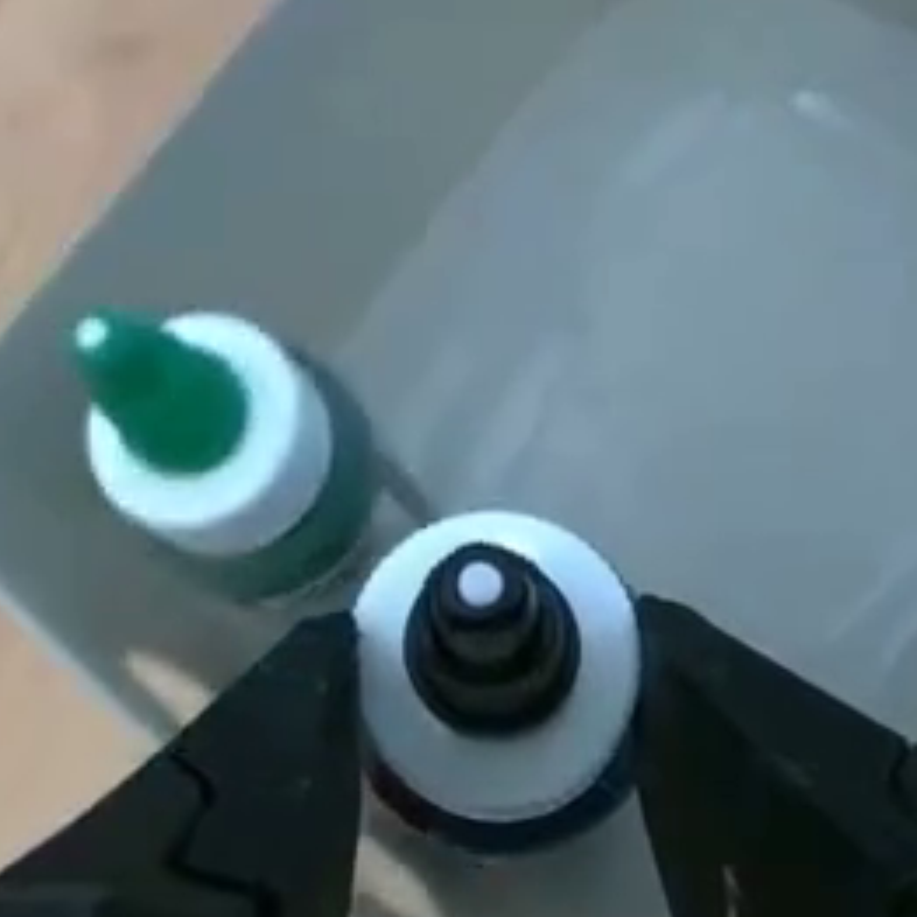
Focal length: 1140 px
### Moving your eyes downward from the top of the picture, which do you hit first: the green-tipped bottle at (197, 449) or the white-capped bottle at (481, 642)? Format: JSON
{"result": "the green-tipped bottle"}

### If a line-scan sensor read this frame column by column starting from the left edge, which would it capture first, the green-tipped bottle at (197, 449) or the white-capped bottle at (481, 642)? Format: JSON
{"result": "the green-tipped bottle"}

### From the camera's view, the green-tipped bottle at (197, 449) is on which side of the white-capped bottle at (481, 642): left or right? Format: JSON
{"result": "left"}

